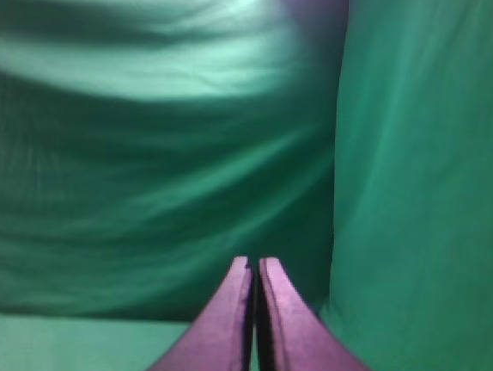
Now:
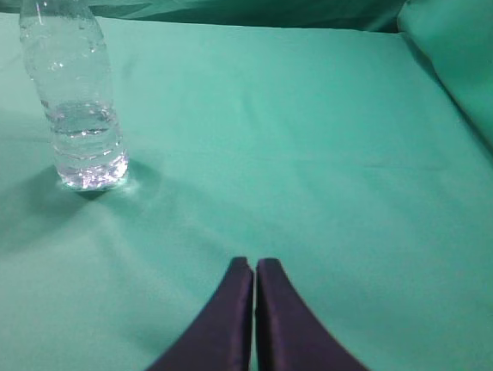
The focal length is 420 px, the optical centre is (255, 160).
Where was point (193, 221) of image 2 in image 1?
out of view
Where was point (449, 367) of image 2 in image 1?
out of view
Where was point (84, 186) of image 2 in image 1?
out of view
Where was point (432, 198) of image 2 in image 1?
out of view
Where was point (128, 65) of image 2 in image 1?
out of view
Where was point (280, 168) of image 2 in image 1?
out of view
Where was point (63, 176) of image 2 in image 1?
out of view
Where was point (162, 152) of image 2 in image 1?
out of view
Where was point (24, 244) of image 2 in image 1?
out of view
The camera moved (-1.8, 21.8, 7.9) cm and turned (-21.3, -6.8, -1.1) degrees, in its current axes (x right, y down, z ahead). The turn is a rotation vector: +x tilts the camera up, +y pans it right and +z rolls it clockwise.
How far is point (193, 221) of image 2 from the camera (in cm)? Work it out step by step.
Match in image 1: out of view, so can't triangulate
Depth ≈ 31.7 cm
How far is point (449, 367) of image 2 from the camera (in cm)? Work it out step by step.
Match in image 1: out of view, so can't triangulate
Depth ≈ 23.3 cm
